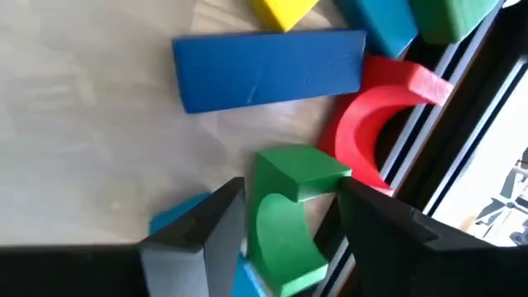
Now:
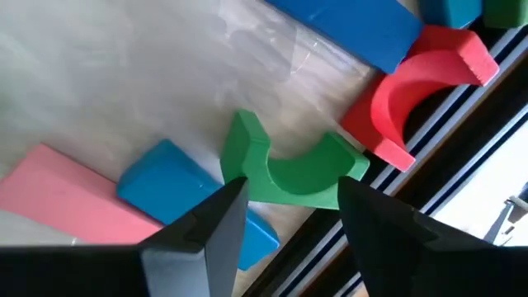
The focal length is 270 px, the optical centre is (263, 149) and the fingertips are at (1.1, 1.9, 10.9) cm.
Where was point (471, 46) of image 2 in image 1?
[418, 77]
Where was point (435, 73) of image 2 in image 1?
[391, 100]
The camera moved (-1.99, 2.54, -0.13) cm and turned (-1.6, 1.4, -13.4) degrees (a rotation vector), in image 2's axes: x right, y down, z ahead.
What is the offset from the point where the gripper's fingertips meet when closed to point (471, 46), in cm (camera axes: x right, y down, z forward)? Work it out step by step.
Match in image 1: (418, 77)
Lens distortion: small
With the camera's turn undone = (418, 77) rotated by (1.6, -1.4, 13.4) degrees = (423, 107)
Parallax in y = 107 - 46 = 61 px
Pixels from centre = 107 - 149 = -42 px
Depth = (focal length · move down - pixels from centre · move ahead) / parallax = (270 · 2.54 - (-42) · (-0.13)) / 61 = (685.8 - 5.46) / 61 = 680.34 / 61 = 11.2 cm
Right of the camera = (x - centre x) · depth / focal length = (471 - 263) · 11.2 / 270 = 8.6 cm
Down from the camera = (y - centre y) · depth / focal length = (46 - 149) · 11.2 / 270 = -4.3 cm
Offset = (right, down, depth) - fingertips = (8.6, -4.3, 11.2) - (1.1, 1.9, 10.9) = (7.5, -6.2, 0.3) cm
If I closed now, would that point be between the fingertips? no
